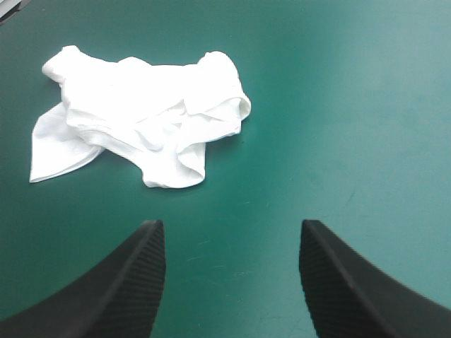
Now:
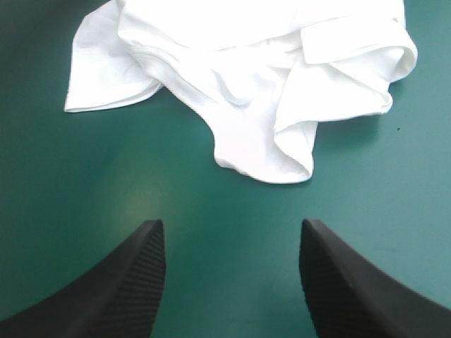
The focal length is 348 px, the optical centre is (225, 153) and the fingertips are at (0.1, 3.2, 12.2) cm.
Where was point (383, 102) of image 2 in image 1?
[235, 126]
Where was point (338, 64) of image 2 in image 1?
[207, 112]
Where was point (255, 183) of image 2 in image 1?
[173, 191]
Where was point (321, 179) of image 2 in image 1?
[211, 179]
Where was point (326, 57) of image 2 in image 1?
[199, 109]
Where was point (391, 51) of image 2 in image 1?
[233, 100]
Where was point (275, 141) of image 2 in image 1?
[179, 160]
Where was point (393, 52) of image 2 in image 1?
[234, 100]
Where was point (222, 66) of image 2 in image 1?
[141, 129]
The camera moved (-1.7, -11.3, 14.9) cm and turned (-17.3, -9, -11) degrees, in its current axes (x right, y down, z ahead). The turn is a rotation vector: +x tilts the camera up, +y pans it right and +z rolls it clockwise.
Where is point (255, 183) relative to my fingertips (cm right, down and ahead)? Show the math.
In image 1: (173, 191)
Lens distortion: small
Without the rotation = (173, 191) rotated by (17.3, 9, 11) degrees = (232, 80)
Disparity in y = 80 - 183 = -103 px
Pixels from centre = 80 - 153 = -73 px
Depth = (focal length · move down - pixels from centre · move ahead) / disparity = (348 · (-11.3) - (-73) · 14.9) / (-103) = (-3932.4 - (-1087.7)) / (-103) = -2844.7 / (-103) = 27.6 cm
Right of the camera = (x - centre x) · depth / focal length = (255 - 225) · 27.6 / 348 = 2.4 cm
Down from the camera = (y - centre y) · depth / focal length = (183 - 153) · 27.6 / 348 = 2.4 cm
From the fingertips = (right, down, depth) - fingertips = (2.4, 2.4, 27.6) - (0.1, 3.2, 12.2) = (2.3, -0.8, 15.4) cm
Between the fingers? no
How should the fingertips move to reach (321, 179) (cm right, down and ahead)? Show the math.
In image 1: (211, 179)
Lens distortion: small
Without the rotation = (211, 179) rotated by (17.3, 9, 11) degrees = (272, 75)
Disparity in y = 75 - 179 = -104 px
Pixels from centre = 75 - 153 = -78 px
Depth = (focal length · move down - pixels from centre · move ahead) / disparity = (348 · (-11.3) - (-78) · 14.9) / (-104) = (-3932.4 - (-1162.2)) / (-104) = -2770.2 / (-104) = 26.6 cm
Right of the camera = (x - centre x) · depth / focal length = (321 - 225) · 26.6 / 348 = 7.3 cm
Down from the camera = (y - centre y) · depth / focal length = (179 - 153) · 26.6 / 348 = 2.0 cm
From the fingertips = (right, down, depth) - fingertips = (7.3, 2.0, 26.6) - (0.1, 3.2, 12.2) = (7.2, -1.2, 14.4) cm
Between the fingers? no
